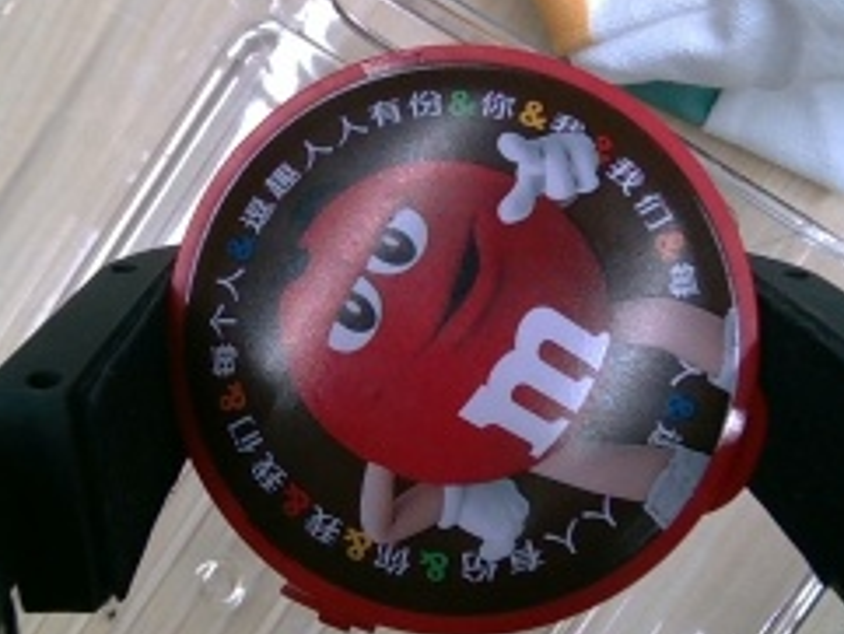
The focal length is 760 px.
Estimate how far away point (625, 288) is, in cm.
7.6
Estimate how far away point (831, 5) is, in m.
0.115
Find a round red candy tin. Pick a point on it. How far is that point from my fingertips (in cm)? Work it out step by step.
Where the fingertips would meet: pixel (470, 311), depth ≈ 11.2 cm
Round red candy tin: pixel (460, 306), depth ≈ 7.8 cm
Ahead = object depth - fingertip depth = 7.8 - 11.2 = -3.4 cm
Right of the fingertips ≈ -0.4 cm
Down from the fingertips ≈ -0.1 cm
Distance = √(ahead² + right² + down²) = √((-3.4)² + (-0.4)² + (-0.1)²) = 3.4 cm
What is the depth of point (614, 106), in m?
0.076
